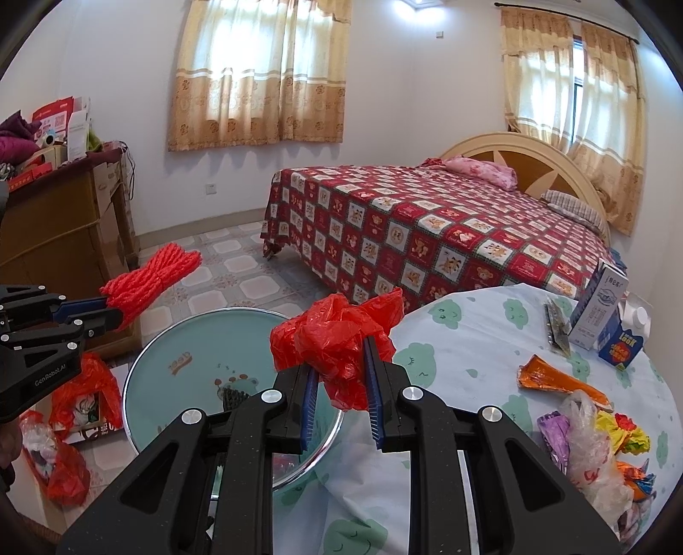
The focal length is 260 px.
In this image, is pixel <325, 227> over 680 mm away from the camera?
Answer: yes
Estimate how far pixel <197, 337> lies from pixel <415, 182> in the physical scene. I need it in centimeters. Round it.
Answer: 124 cm
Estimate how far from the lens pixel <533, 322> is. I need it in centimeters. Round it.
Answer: 30 cm
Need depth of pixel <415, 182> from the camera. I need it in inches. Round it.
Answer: 49 in
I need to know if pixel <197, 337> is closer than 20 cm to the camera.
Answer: no
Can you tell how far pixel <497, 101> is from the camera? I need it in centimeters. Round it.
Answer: 177 cm
